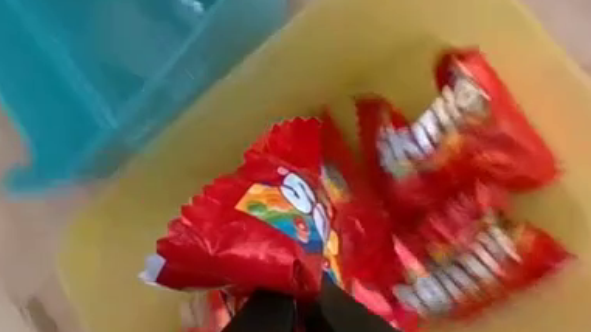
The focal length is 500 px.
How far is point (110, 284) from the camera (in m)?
0.219
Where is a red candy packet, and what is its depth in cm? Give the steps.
Position in the image: (472, 141)
Edge pixels: (372, 183), (517, 106)
Size in pixels = √((517 − 372)² + (183 − 106)²) = 164 px
Real size ≈ 5.2 cm
Depth = focal length × real size ÷ size in pixels = 500 × 5.2 ÷ 164 = 15.9 cm
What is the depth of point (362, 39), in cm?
18.8
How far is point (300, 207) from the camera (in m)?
0.105
